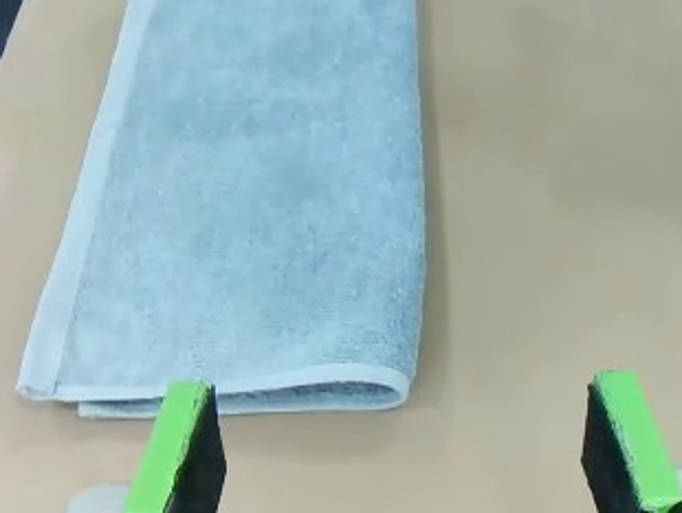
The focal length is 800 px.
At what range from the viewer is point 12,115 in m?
0.450

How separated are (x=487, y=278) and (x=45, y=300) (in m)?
0.217

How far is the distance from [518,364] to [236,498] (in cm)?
13.5

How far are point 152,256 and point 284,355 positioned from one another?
8.8cm

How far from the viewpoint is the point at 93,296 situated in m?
0.382

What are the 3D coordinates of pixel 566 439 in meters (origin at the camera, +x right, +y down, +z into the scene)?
(0.094, 0.079, 0.324)

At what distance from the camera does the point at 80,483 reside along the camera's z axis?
336 mm

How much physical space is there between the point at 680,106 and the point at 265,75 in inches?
9.19

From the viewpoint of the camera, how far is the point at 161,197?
40.7cm

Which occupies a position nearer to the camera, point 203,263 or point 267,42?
point 203,263

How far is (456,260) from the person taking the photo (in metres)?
0.373

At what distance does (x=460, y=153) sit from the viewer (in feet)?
1.322

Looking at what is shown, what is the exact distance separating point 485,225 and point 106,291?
0.188 m

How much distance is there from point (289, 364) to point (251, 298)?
0.039 meters

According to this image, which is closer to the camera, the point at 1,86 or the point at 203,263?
the point at 203,263

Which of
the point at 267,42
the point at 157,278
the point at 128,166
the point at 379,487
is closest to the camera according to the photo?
the point at 379,487

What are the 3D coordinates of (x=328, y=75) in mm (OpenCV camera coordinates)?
(-7, -100, 436)

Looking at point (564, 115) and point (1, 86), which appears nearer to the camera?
point (564, 115)

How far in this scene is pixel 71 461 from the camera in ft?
1.121

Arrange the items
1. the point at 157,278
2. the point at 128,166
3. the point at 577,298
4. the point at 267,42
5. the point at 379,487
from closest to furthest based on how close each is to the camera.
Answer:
the point at 379,487 < the point at 577,298 < the point at 157,278 < the point at 128,166 < the point at 267,42

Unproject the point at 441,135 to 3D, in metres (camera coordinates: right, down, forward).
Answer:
(0.052, -0.063, 0.410)

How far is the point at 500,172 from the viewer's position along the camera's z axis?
394 millimetres

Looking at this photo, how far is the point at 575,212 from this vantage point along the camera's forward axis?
1.242 feet
